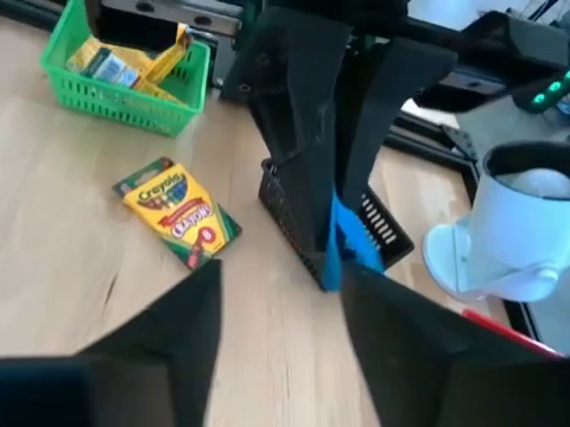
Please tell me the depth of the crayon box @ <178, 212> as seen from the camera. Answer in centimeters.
36.5

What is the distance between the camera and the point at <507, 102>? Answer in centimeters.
312.6

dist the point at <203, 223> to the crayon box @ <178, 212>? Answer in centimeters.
2.6

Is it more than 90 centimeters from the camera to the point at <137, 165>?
No

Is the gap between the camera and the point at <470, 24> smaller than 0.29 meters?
Yes

